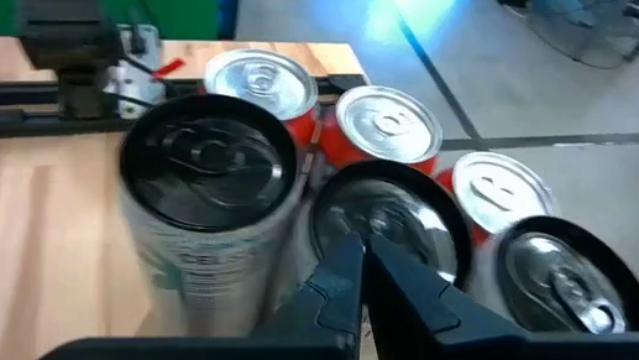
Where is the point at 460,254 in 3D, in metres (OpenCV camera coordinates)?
(0.046, 0.024, 0.128)

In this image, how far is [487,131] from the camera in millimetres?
2002

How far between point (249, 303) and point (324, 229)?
0.170 ft

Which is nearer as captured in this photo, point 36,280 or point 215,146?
point 215,146

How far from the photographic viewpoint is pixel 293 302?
68mm

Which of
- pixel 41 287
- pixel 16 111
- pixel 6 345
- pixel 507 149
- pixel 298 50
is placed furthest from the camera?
pixel 507 149

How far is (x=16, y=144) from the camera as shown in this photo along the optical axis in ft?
1.510

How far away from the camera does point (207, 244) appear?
0.370 feet

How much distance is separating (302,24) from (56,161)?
6.593ft

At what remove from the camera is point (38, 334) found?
0.349 meters

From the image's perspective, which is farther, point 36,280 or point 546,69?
point 546,69

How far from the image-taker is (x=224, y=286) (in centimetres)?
13.3

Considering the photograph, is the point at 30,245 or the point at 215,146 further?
the point at 30,245

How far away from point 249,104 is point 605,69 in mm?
3313

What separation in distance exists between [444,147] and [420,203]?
71.76 inches

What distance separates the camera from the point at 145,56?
557 millimetres

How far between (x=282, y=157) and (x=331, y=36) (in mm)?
2271

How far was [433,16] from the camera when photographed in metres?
2.646

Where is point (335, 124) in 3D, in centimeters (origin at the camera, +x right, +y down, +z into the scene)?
(0.8, -2.7, 19.8)

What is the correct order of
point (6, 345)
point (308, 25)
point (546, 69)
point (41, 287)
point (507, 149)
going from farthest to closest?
point (546, 69)
point (308, 25)
point (507, 149)
point (41, 287)
point (6, 345)

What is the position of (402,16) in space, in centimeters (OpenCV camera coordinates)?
(53.3, -104.5, 256.5)

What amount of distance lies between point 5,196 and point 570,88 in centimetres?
282.2

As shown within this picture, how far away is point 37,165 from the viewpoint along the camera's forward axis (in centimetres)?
44.9
